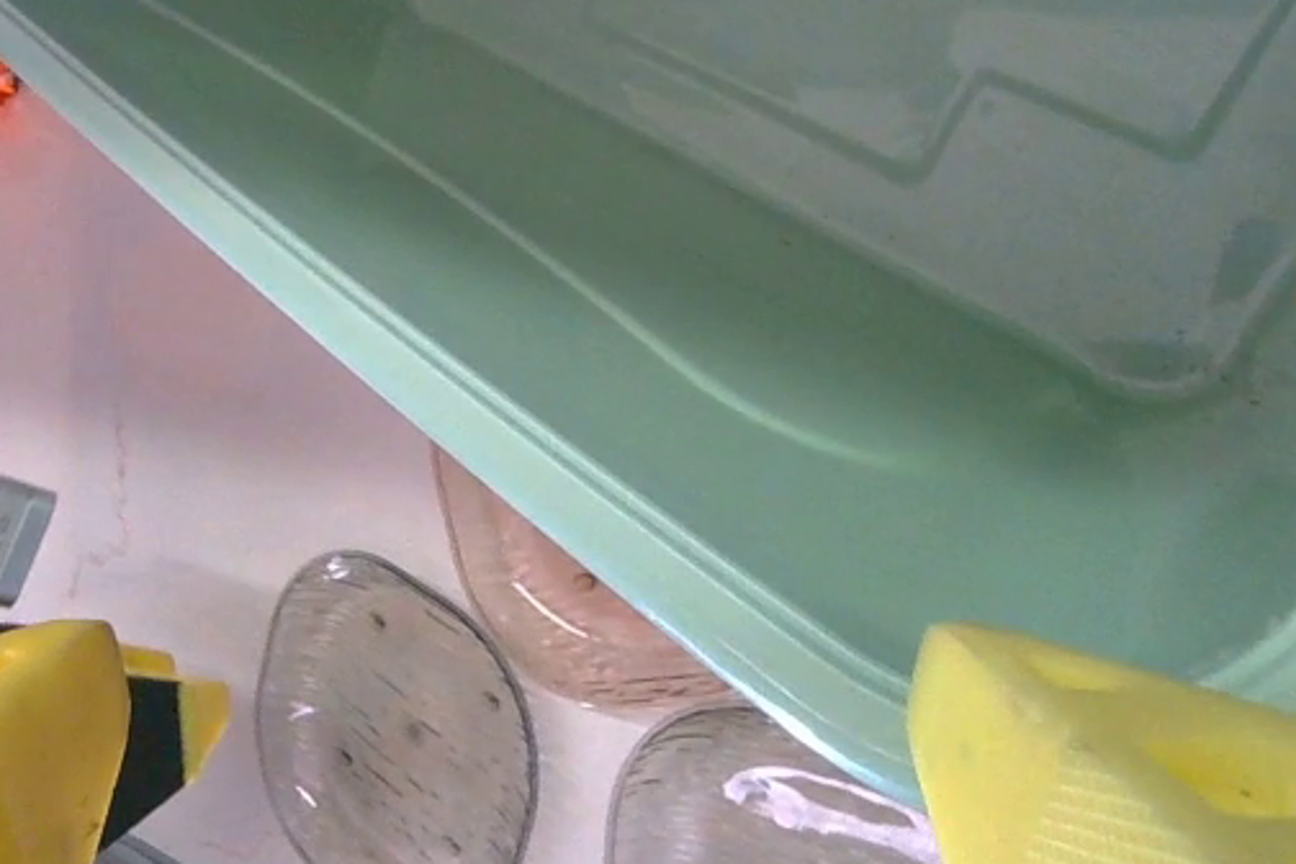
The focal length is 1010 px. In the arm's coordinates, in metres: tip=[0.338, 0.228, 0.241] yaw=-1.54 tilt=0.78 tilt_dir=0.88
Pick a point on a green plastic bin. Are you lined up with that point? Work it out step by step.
Green plastic bin: at (837, 232)
Where the gripper would land if it went straight down: (678, 600)
Gap right in the picture: about -0.046 m (as if seen from straight overhead; perspective puts the point's pixel right of the landing spot)
Gap up in the picture: about 0.060 m
Picture right, in the arm's axes = (cos(yaw), sin(yaw)) = (cos(-1.54), sin(-1.54)) = (0.031, -1.000)
Picture up, in the arm's axes = (-sin(yaw), cos(yaw)) = (1.000, 0.031)
Move = gap right * picture right + gap up * picture up = -0.046 * (0.031, -1.000) + 0.060 * (1.000, 0.031) = (0.059, 0.048) m
Goal = tip + move = (0.338, 0.228) + (0.059, 0.048) = (0.397, 0.276) m
Distance to move = sqrt(0.059^2 + 0.048^2) = 0.076 m
Lined up (within 0.02 m)? 0.076 >= 0.02, so no
